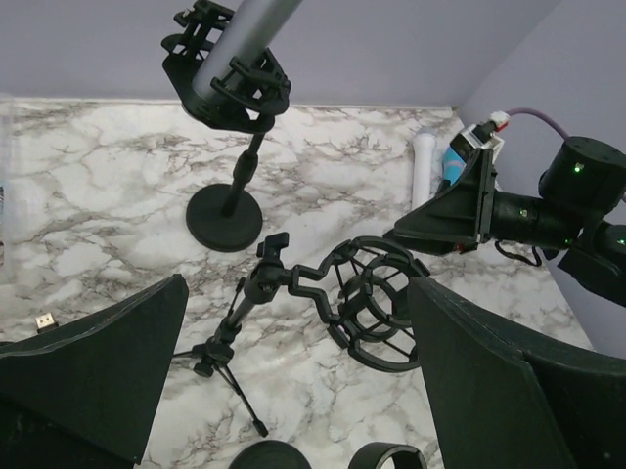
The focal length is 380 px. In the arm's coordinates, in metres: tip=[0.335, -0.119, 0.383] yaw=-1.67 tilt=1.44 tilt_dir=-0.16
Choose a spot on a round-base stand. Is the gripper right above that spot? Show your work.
Round-base stand: pixel (233, 234)
Where the gripper would land: (186, 408)
Gap right in the picture ≈ 0.022 m
Gap up in the picture ≈ 0.228 m
Picture right, in the arm's axes = (cos(yaw), sin(yaw)) = (cos(-1.67), sin(-1.67)) = (-0.099, -0.995)
Picture up, in the arm's axes = (-sin(yaw), cos(yaw)) = (0.995, -0.099)
Move = gap right · picture right + gap up · picture up = 0.022 · (-0.099, -0.995) + 0.228 · (0.995, -0.099) = (0.225, -0.044) m
Target = tip + move = (0.335, -0.119) + (0.225, -0.044) = (0.560, -0.163) m
Length of the move = √(0.225² + (-0.044)²) = 0.229 m
Lined up (within 0.02 m)? 0.229 ≥ 0.02, so no
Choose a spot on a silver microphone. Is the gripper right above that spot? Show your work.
Silver microphone: pixel (257, 21)
Where the gripper would land: (186, 408)
Gap right in the picture ≈ -0.027 m (as if seen from straight overhead; perspective puts the point's pixel right of the landing spot)
Gap up in the picture ≈ 0.214 m
Picture right, in the arm's axes = (cos(yaw), sin(yaw)) = (cos(-1.67), sin(-1.67)) = (-0.099, -0.995)
Picture up, in the arm's axes = (-sin(yaw), cos(yaw)) = (0.995, -0.099)
Move = gap right · picture right + gap up · picture up = -0.027 · (-0.099, -0.995) + 0.214 · (0.995, -0.099) = (0.216, 0.006) m
Target = tip + move = (0.335, -0.119) + (0.216, 0.006) = (0.551, -0.113) m
Length of the move = √(0.216² + 0.006²) = 0.216 m
Lined up (within 0.02 m)? 0.216 ≥ 0.02, so no
